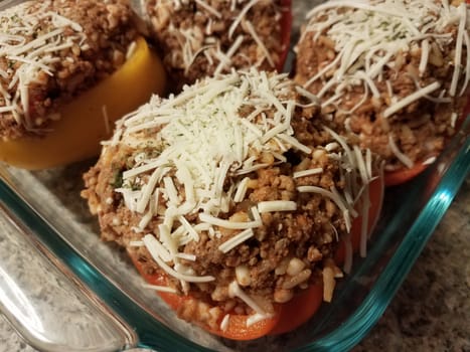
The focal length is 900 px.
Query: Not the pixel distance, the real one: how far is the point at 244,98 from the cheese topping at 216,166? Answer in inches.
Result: Looks like 1.2 inches.
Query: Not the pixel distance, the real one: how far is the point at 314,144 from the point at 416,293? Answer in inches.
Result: Looks like 2.9 inches.
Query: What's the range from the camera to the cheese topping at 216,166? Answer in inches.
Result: Approximately 10.9 inches.
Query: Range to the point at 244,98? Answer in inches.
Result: The camera is 11.7 inches from the point at 244,98.
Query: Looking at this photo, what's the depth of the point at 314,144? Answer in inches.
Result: 11.5 inches, roughly.
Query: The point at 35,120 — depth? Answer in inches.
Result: I'd estimate 12.7 inches.
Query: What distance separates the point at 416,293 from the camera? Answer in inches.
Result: Close to 12.8 inches.
